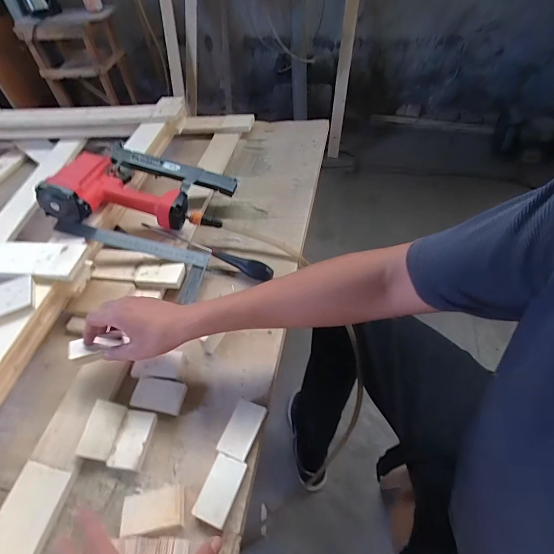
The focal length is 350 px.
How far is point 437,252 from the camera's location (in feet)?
1.120

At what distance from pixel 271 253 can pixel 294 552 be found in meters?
0.792

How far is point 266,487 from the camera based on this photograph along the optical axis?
999 millimetres

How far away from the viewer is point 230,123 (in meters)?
1.029

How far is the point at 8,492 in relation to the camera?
46.3 centimetres

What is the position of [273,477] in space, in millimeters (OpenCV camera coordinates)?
(-9, 576, 1015)

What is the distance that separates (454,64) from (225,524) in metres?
1.911

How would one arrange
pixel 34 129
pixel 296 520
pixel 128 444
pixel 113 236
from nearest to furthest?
pixel 128 444, pixel 113 236, pixel 296 520, pixel 34 129

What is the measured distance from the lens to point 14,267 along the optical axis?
2.019 feet

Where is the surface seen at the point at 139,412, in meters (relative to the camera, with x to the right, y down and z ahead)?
(-0.194, 0.191, 0.497)

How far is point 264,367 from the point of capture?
1.765 ft

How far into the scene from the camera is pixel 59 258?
1.988 ft

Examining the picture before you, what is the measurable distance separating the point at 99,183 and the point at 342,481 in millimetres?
985

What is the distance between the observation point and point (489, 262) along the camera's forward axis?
304 millimetres

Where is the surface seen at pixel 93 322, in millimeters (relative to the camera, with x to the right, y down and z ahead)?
(-254, 63, 487)

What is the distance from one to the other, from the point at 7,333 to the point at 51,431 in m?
0.162

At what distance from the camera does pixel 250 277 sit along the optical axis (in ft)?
2.093

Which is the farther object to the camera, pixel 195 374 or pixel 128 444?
pixel 195 374

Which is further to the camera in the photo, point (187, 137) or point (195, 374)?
point (187, 137)

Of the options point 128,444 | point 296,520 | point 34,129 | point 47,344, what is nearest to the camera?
point 128,444

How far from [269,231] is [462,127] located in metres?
1.560

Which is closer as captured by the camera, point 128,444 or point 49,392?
point 128,444

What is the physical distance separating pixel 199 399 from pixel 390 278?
325mm
